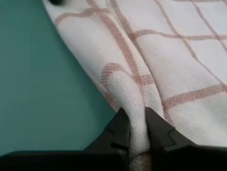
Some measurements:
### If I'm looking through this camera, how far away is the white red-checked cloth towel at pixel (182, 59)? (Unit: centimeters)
13.8 centimeters

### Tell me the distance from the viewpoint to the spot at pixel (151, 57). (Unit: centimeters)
13.3 centimeters

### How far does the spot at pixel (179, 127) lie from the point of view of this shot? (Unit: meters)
0.115 meters

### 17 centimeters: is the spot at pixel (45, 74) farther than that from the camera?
No

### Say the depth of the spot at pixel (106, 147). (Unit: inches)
2.4 inches

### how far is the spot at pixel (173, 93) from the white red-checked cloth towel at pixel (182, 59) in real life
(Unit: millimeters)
33 millimeters

